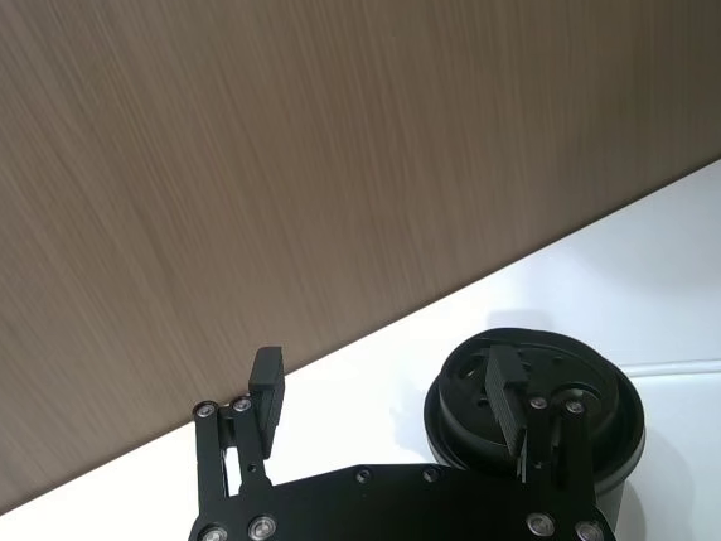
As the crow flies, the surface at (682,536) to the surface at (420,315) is 259 mm.
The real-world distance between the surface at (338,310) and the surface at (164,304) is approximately 143 mm.
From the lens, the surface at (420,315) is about 461 mm away.
